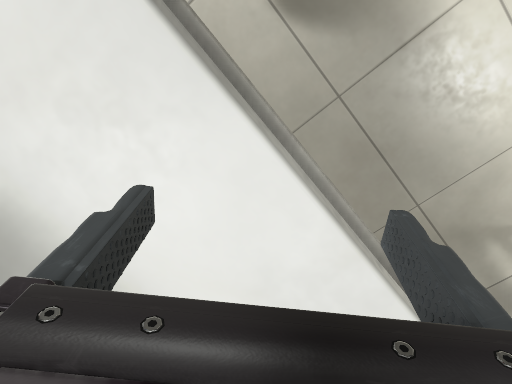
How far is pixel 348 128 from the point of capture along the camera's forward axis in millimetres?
1349

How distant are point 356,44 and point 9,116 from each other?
112.7 centimetres

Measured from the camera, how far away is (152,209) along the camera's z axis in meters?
0.159

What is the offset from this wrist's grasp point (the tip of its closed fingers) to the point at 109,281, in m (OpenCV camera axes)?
(-0.058, 0.020, -0.045)

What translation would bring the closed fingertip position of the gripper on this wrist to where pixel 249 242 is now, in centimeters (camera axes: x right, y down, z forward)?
(-1.6, 6.4, 34.1)

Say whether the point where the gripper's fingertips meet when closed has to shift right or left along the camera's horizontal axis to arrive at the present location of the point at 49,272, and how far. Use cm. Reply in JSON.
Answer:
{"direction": "left", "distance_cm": 6.6}

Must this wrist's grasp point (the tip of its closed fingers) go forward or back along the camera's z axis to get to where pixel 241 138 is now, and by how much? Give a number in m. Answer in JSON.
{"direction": "forward", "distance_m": 0.277}

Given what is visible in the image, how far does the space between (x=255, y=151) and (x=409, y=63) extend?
1.061 metres

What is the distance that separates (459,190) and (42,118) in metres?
1.517

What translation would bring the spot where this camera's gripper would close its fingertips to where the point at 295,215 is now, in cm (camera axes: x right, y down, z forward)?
(5.0, 2.2, 32.0)

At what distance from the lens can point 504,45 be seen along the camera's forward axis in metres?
1.205

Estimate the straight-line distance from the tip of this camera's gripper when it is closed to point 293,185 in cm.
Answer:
30.5

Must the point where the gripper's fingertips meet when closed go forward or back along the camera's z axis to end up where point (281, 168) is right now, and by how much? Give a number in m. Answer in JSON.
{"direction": "forward", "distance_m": 0.291}

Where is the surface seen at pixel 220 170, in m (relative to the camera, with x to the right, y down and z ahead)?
(-0.048, -0.029, 0.460)

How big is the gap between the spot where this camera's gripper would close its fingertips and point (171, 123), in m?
0.313

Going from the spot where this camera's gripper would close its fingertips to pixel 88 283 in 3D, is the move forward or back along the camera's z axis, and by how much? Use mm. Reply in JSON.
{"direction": "back", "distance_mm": 60}

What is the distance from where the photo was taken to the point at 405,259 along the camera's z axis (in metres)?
0.138

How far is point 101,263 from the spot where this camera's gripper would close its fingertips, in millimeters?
79

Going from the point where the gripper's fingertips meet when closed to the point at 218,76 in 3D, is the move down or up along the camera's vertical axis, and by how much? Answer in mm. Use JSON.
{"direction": "up", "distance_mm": 157}

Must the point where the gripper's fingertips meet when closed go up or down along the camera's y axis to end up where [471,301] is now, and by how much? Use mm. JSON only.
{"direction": "down", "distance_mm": 21}
